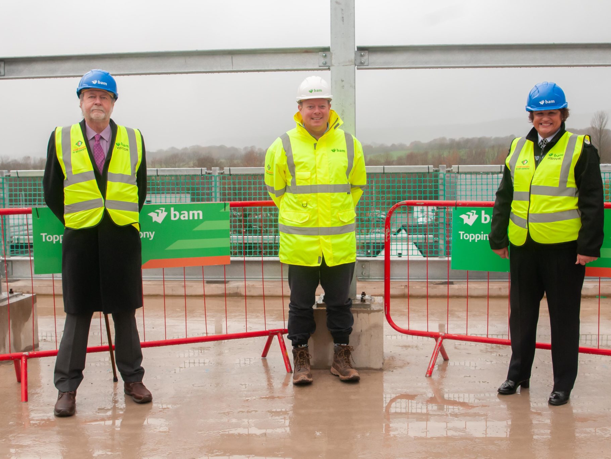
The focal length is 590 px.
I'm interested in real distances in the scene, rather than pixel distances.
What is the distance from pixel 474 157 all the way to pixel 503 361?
5607 millimetres

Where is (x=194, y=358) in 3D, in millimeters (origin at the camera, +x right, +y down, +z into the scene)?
(-991, 1157, 5333)

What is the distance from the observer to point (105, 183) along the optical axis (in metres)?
4.02

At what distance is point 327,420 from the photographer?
12.7 feet

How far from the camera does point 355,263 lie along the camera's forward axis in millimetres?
4653

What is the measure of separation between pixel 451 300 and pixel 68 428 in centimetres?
546

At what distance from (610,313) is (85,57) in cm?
632

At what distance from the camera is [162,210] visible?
4974 mm

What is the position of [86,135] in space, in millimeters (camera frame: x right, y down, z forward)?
(-1488, -634, 4046)

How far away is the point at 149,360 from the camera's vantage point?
5.28 m

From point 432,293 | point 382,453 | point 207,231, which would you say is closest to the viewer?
point 382,453

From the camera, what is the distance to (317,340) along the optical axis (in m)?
4.87

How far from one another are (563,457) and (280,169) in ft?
8.63

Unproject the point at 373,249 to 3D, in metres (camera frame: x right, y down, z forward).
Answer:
(0.99, 0.29, 8.65)

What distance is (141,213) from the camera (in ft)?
16.2

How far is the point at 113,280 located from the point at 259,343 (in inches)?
79.7

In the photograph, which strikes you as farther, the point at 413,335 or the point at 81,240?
the point at 413,335

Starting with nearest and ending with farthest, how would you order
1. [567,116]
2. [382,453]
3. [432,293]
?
[382,453]
[567,116]
[432,293]

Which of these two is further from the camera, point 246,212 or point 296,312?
point 246,212

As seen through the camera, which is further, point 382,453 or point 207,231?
point 207,231

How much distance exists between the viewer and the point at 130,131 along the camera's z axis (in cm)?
422

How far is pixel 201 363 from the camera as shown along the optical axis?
5.15 metres

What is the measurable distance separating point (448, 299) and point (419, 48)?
2.53 metres
